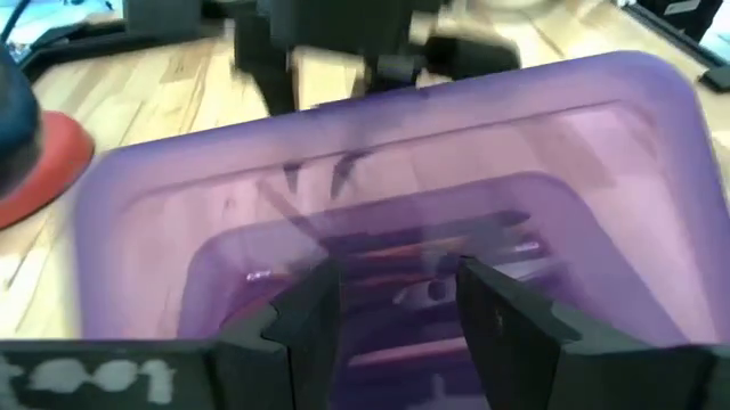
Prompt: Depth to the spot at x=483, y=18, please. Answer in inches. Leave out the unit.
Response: 17.5

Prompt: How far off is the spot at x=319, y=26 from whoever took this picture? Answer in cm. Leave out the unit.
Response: 11.9

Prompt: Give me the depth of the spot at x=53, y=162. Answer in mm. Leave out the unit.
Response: 316

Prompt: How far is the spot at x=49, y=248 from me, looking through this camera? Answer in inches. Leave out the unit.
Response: 10.9

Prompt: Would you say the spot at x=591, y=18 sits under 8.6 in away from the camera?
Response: Nope

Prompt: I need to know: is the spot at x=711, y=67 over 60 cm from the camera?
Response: Nope

